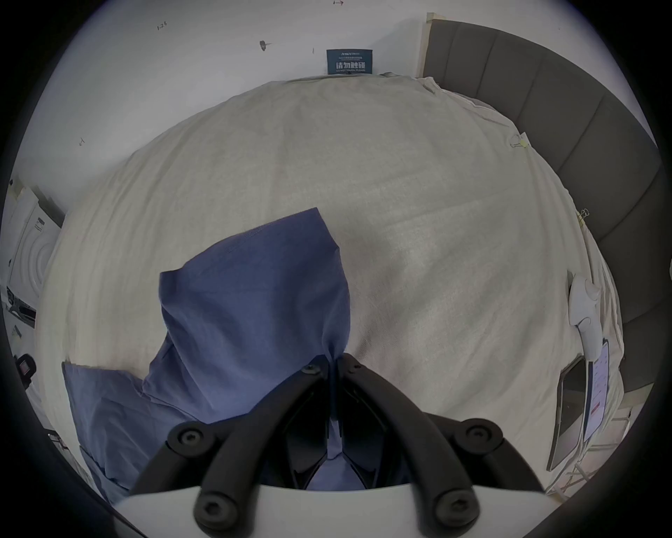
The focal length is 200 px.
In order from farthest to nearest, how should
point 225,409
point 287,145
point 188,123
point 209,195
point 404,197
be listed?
point 188,123 → point 287,145 → point 209,195 → point 404,197 → point 225,409

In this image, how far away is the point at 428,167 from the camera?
0.677ft

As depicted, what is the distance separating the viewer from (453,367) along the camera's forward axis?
126 mm

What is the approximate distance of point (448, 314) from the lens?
14.2cm

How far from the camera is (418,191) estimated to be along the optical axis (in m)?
0.19

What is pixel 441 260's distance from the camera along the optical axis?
159 mm

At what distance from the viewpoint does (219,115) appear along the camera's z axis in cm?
36.0

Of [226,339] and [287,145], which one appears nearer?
[226,339]

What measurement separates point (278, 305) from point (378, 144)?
0.769ft

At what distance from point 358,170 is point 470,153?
187 millimetres

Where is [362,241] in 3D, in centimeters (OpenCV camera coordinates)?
(2.2, -2.4, 17.0)

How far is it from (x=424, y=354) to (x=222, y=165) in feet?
1.10

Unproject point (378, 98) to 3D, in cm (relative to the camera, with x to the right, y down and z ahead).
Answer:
(9.0, -36.6, 31.7)

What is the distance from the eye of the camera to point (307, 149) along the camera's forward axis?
233 millimetres

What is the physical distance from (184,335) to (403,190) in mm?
257

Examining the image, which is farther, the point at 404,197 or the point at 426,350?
the point at 404,197

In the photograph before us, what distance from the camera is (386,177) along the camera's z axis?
20.1 cm

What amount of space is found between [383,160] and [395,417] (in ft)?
0.80

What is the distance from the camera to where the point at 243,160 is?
0.23 meters

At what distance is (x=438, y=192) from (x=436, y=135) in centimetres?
14.4

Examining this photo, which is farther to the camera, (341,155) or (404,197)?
(341,155)

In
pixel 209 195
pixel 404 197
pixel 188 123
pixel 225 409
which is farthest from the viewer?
pixel 188 123

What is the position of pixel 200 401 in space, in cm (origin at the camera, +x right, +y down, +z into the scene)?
(-12.4, 12.0, 12.7)
